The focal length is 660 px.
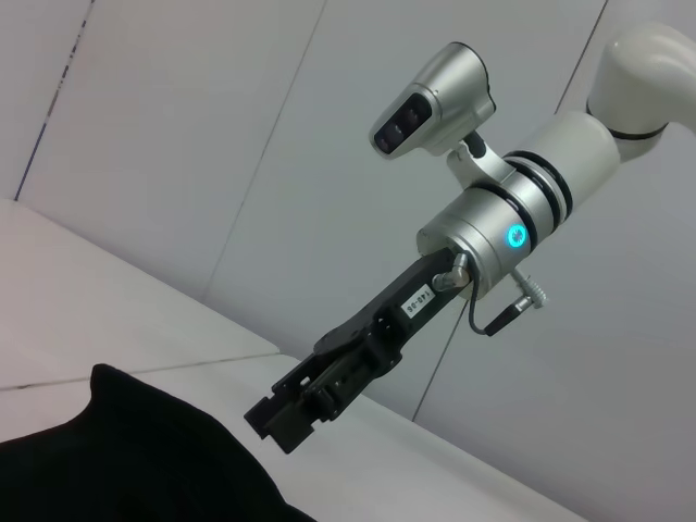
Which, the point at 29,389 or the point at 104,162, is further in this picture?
the point at 104,162

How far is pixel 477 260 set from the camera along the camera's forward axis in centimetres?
46.9

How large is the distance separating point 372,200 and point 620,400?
0.408 m

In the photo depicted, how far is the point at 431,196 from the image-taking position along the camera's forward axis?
0.900 meters

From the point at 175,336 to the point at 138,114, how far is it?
0.420 meters

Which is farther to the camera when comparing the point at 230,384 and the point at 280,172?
the point at 280,172

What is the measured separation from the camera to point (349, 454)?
668 mm

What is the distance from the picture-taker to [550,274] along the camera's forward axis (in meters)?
0.852

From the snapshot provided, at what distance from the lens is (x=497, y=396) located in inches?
34.19

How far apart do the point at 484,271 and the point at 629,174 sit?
456 mm

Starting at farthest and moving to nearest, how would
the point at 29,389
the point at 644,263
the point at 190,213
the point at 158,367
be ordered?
the point at 190,213, the point at 644,263, the point at 158,367, the point at 29,389

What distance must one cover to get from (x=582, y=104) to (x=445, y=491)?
0.510 metres

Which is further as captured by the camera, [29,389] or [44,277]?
[44,277]

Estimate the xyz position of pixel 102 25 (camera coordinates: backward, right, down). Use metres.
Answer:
(-1.046, -0.372, -0.375)

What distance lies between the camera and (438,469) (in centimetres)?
73.7

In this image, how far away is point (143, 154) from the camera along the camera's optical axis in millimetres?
1030

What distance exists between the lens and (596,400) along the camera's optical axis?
0.830 m

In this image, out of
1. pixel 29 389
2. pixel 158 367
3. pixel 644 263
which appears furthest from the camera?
pixel 644 263

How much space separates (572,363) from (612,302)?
0.091 m

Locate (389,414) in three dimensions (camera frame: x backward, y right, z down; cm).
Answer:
(-87.1, 6.5, 19.7)

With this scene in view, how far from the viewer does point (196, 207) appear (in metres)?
1.007

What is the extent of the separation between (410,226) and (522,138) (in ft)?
0.606

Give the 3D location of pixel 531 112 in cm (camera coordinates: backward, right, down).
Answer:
(-86.5, 24.7, -19.8)
